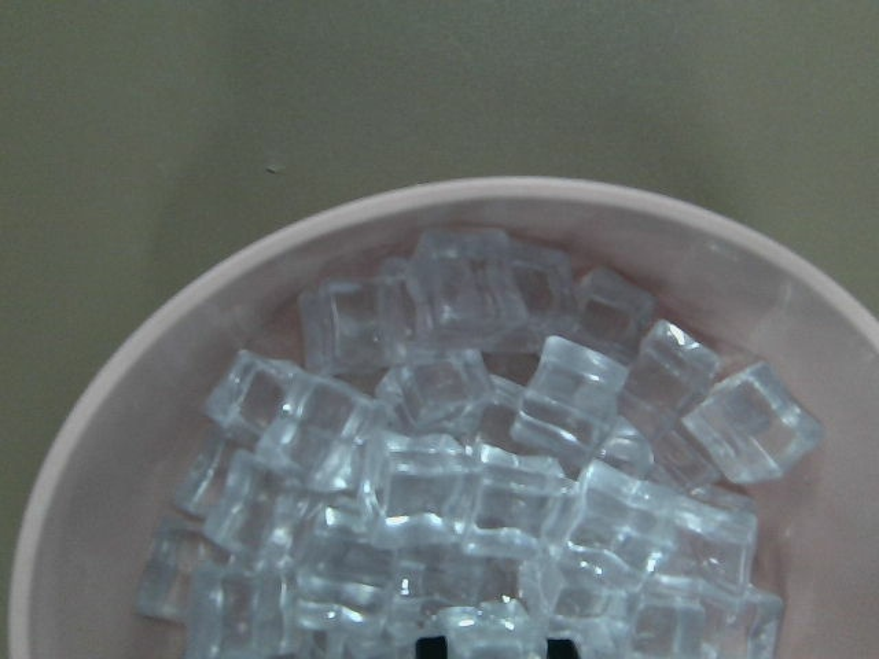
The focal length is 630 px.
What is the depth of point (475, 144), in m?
0.206
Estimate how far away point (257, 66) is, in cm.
19.9
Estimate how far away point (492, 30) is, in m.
0.199
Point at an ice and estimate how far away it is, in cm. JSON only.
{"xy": [756, 431], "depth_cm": 16.4}
